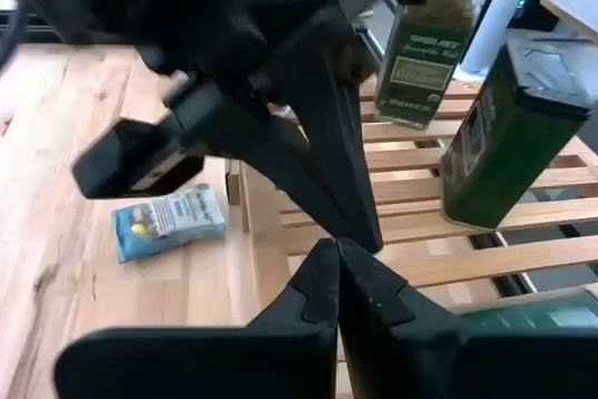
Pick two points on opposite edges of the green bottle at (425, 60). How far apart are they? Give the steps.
True span ≈ 4.6 cm
Opposite edges: (385, 49), (455, 68)
Apparent span = √((455 - 385)² + (68 - 49)²) = 73 px
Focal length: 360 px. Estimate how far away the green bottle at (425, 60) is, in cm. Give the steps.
Distance = focal length · true span / apparent span = 360 · 4.6 / 73 = 22.7 cm
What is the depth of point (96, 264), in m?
0.354
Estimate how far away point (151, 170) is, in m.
0.157
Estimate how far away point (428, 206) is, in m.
0.216
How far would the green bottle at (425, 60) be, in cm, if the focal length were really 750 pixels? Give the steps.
Distance = focal length · true span / apparent span = 750 · 4.6 / 73 = 47.3 cm
